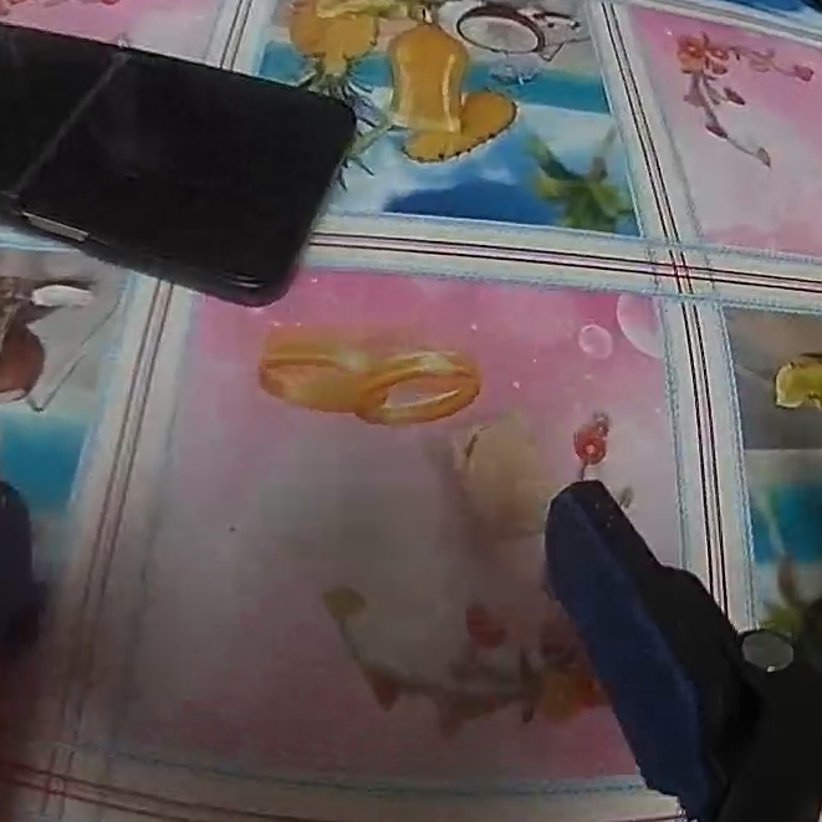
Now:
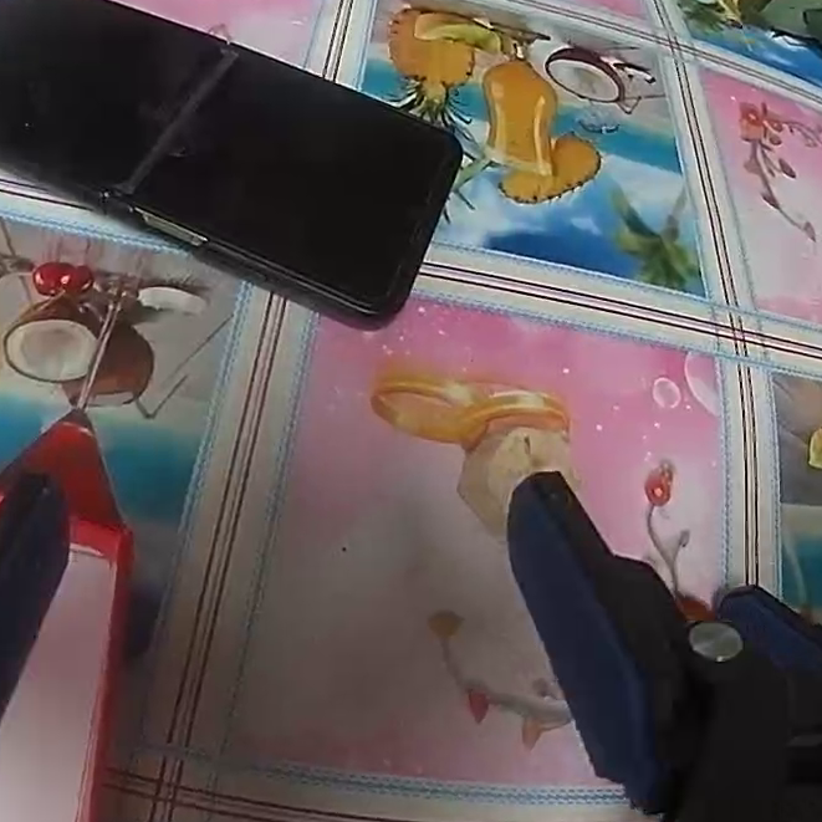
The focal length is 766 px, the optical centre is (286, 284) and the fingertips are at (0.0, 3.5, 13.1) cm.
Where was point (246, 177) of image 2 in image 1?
[130, 171]
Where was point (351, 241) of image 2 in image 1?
[233, 220]
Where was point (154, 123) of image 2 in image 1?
[42, 132]
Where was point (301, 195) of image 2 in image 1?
[183, 181]
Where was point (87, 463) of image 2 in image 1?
out of view
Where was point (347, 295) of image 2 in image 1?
[230, 272]
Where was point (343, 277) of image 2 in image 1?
[225, 256]
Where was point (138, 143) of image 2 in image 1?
[26, 153]
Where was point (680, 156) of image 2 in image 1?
[608, 96]
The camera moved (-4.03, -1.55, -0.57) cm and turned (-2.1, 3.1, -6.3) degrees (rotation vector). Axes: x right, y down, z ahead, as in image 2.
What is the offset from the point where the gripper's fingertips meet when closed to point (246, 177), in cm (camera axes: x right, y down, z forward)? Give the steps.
Match in image 1: (130, 171)
Lens distortion: small
Corrected for the turn = (130, 171) rotated by (2.1, -3.1, 6.3) degrees = (100, 122)
Disparity in x = 100 - 246 = -146 px
Pixels from centre = 100 - 286 = -186 px
Depth = (focal length * move right - pixels from centre * move ahead) / disparity = (766 * (-4.03) - (-186) * (-0.57)) / (-146) = (-3086.98 - 106.02) / (-146) = -3193 / (-146) = 21.9 cm
Right of the camera = (x - centre x) * depth / focal length = (246 - 286) * 21.9 / 766 = -1.1 cm
Down from the camera = (y - centre y) * depth / focal length = (177 - 284) * 21.9 / 766 = -3.1 cm
From the fingertips = (right, down, depth) - fingertips = (-1.1, -3.1, 21.9) - (0.0, 3.5, 13.1) = (-1.1, -6.6, 8.8) cm
Would closing now pinch that exact spot? no
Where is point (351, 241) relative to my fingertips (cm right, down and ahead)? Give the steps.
Match in image 1: (233, 220)
Lens distortion: small
Corrected for the turn = (233, 220) rotated by (2.1, -3.1, 6.3) degrees = (200, 184)
Disparity in x = 200 - 351 = -151 px
Pixels from centre = 200 - 286 = -86 px
Depth = (focal length * move right - pixels from centre * move ahead) / disparity = (766 * (-4.03) - (-86) * (-0.57)) / (-151) = (-3086.98 - 49.02) / (-151) = -3136 / (-151) = 20.8 cm
Right of the camera = (x - centre x) * depth / focal length = (351 - 286) * 20.8 / 766 = 1.8 cm
Down from the camera = (y - centre y) * depth / focal length = (241 - 284) * 20.8 / 766 = -1.2 cm
From the fingertips = (right, down, depth) - fingertips = (1.8, -1.2, 20.8) - (0.0, 3.5, 13.1) = (1.8, -4.7, 7.7) cm
Would closing now pinch that exact spot? no
